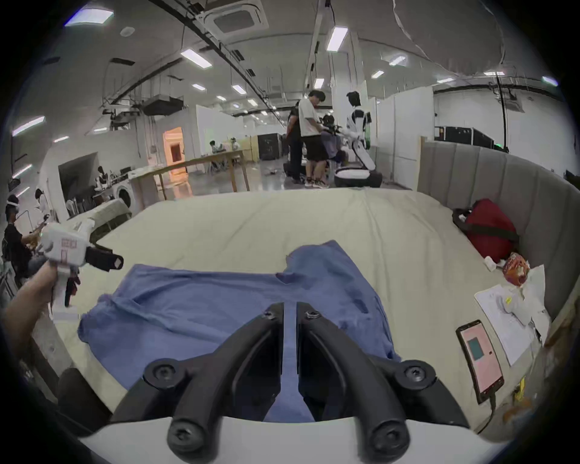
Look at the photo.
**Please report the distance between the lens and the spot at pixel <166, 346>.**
It's about 0.199 m away.

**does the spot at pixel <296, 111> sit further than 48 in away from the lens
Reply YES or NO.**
YES

